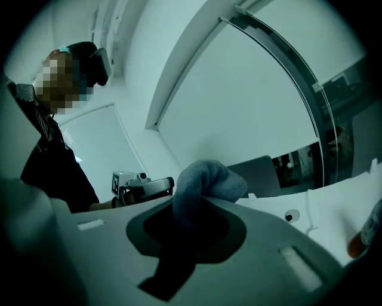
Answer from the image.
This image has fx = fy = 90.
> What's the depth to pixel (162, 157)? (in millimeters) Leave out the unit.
1096
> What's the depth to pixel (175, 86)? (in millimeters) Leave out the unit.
657
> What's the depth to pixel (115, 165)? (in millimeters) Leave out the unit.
822
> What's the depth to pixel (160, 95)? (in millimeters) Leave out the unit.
708
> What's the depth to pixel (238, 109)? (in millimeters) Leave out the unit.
449
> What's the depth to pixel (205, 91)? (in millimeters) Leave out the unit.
522
